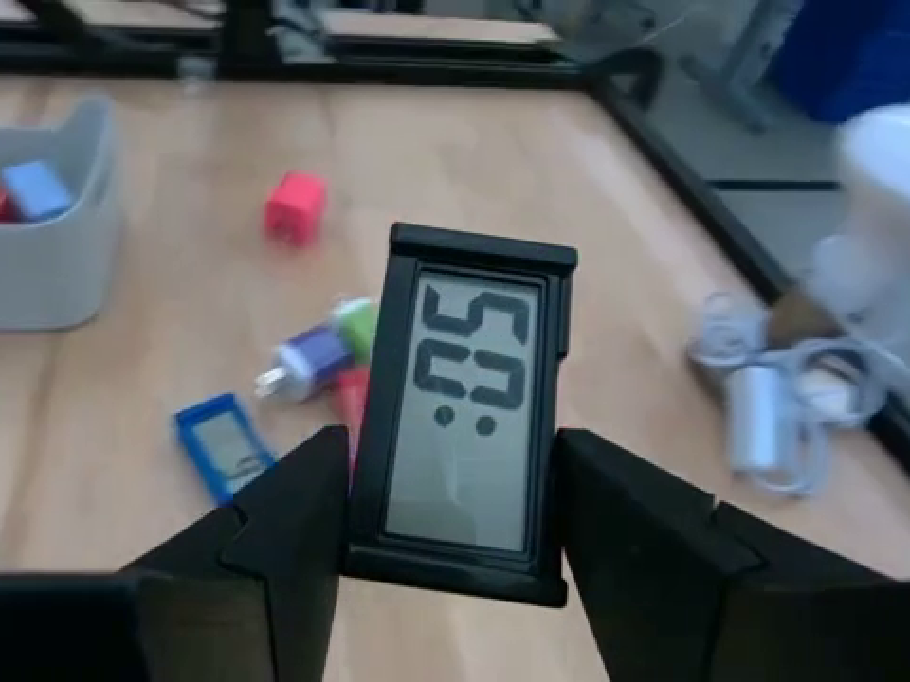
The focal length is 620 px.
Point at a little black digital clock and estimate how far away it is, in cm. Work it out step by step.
Position in the image: (469, 410)
Endpoints: (451, 590), (502, 237)
Size in pixels = √((502 − 451)² + (590 − 237)²) = 357 px
Actual size ≈ 6.0 cm
Distance from the camera = focal length × actual size ÷ size in pixels = 620 × 6.0 ÷ 357 = 10.4 cm
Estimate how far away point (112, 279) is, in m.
0.389
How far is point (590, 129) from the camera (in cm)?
60.5
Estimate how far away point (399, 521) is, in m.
0.097
